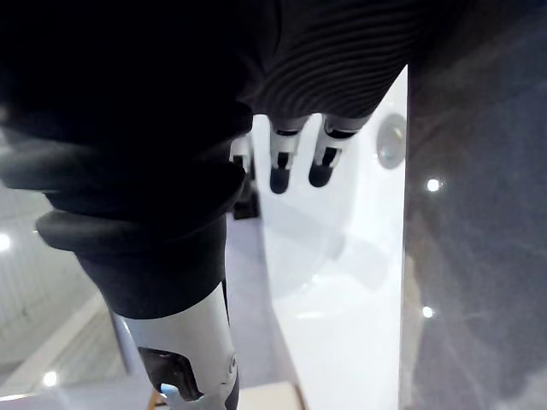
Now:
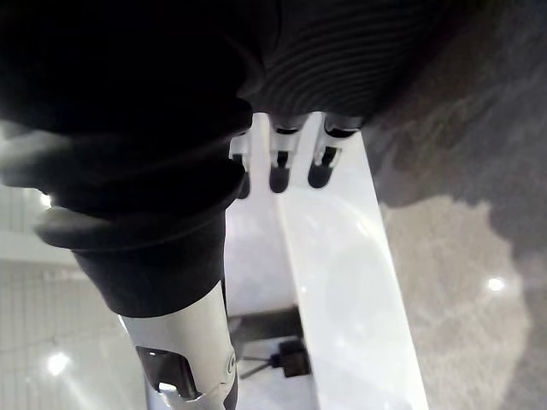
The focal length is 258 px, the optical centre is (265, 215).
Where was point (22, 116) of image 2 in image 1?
on the gripper
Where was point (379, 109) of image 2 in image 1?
on the gripper
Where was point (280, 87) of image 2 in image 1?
on the gripper
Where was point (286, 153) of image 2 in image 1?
on the gripper
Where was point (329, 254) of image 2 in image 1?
hidden
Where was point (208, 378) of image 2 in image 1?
moved
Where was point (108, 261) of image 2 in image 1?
on the gripper
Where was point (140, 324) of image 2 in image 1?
on the gripper
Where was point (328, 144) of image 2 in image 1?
on the gripper
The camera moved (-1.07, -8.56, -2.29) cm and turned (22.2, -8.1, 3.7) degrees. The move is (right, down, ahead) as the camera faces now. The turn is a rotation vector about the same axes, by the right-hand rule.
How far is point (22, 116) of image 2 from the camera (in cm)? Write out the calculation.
Match in image 1: it moves with the camera, so can't triangulate
Depth ≈ 3.7 cm
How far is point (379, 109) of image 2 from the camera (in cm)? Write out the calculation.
Match in image 1: it moves with the camera, so can't triangulate
Depth ≈ 8.7 cm
